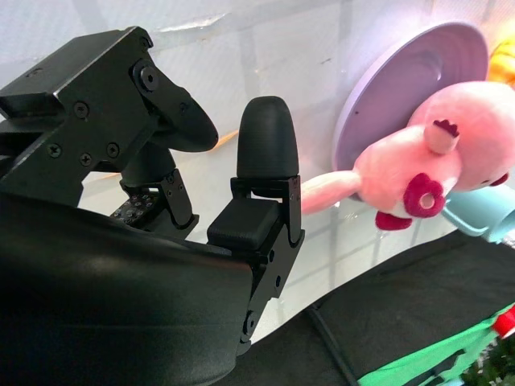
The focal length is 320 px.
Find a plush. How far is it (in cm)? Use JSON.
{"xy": [392, 181], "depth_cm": 27.0}
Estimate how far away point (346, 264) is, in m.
0.49
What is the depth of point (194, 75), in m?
0.22
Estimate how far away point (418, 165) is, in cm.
26.2
